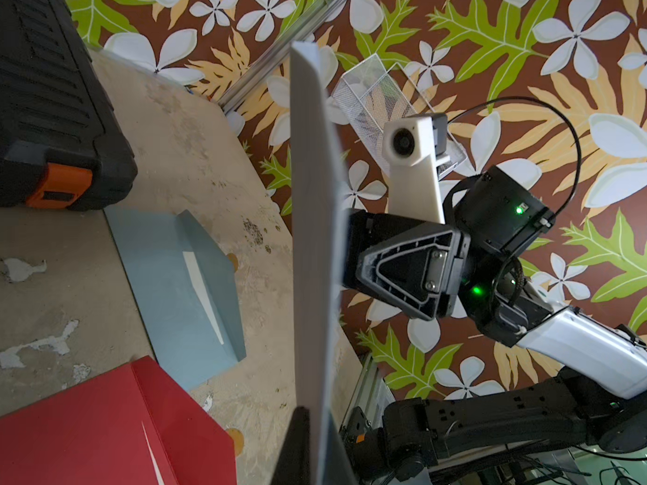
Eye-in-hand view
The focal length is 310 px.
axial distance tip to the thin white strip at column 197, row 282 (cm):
30.4
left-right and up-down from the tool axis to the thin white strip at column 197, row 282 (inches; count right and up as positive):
-6.3, -5.8
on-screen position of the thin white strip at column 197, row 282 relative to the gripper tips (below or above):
above
